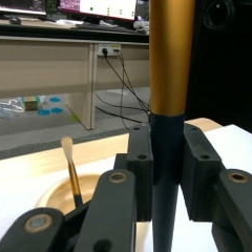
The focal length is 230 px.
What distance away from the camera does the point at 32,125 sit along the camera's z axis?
186.2cm

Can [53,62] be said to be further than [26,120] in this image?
No

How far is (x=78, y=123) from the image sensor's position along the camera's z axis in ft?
6.474

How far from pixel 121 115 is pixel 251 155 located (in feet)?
5.536

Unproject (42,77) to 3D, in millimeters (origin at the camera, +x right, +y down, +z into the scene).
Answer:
(-537, -317, 1524)

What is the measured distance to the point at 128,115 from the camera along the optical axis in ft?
7.006

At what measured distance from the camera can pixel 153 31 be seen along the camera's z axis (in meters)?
0.075

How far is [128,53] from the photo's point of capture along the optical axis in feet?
5.609

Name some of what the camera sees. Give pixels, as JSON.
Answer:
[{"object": "holder", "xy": [58, 195]}]

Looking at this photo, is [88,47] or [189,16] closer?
[189,16]

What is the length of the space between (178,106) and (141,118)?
2045 millimetres

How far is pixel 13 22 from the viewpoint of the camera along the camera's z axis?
1.194 m

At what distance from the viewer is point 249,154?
1.595 feet

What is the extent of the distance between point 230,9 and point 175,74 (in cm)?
127.7

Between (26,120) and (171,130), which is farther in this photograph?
(26,120)

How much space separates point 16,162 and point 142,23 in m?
1.589

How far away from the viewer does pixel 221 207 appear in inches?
2.74

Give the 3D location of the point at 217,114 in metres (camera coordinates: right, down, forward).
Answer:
(0.545, -0.072, 1.310)
